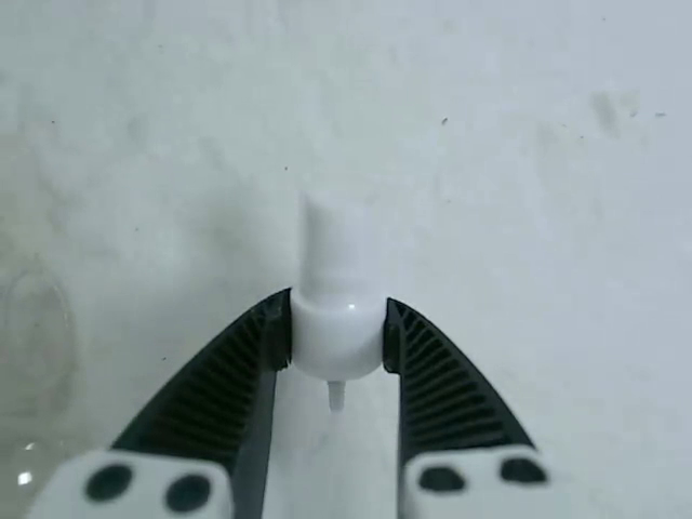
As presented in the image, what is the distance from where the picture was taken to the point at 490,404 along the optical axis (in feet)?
0.31

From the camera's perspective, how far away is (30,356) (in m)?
0.18

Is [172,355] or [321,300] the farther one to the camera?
[172,355]

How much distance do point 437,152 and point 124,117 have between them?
0.451 feet

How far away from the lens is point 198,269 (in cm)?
20.3

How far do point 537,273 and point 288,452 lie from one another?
130 millimetres

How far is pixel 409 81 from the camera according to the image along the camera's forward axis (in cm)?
22.4

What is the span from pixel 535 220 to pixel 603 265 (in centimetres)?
3.6

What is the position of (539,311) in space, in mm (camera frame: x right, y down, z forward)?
(79, 22, 211)

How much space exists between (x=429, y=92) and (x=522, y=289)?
0.324 feet

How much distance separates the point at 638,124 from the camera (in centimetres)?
23.6

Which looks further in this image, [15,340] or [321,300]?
[15,340]

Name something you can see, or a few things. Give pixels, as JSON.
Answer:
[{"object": "thin dip tube", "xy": [335, 395]}]

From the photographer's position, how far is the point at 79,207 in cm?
20.3

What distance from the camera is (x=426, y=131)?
22.4 cm

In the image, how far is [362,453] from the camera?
0.20 metres

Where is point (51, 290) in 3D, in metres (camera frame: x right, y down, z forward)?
(-0.117, 0.012, 0.188)
